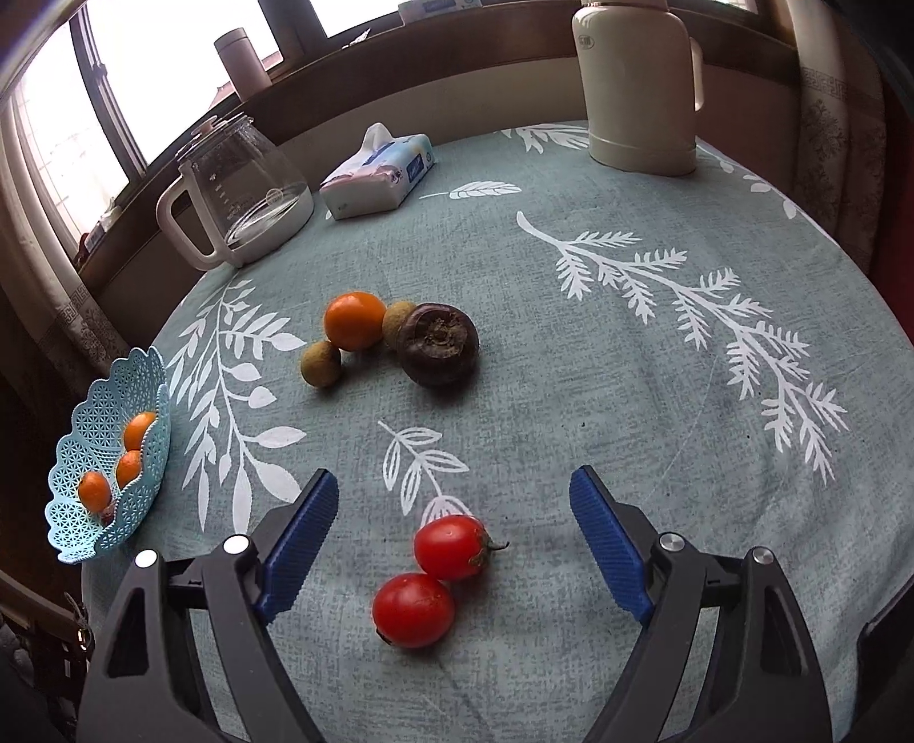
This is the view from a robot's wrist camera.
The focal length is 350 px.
With only the camera's flash lighting them and equally reflective surfaces, which should I tell someone will look dimmer, the red tomato at (x=411, y=610) or the smooth orange fruit at (x=353, y=318)?
Answer: the smooth orange fruit
Compared with the smooth orange fruit at (x=353, y=318), does the tissue pack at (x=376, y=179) need the focus ring turned more toward infinity?
Answer: yes
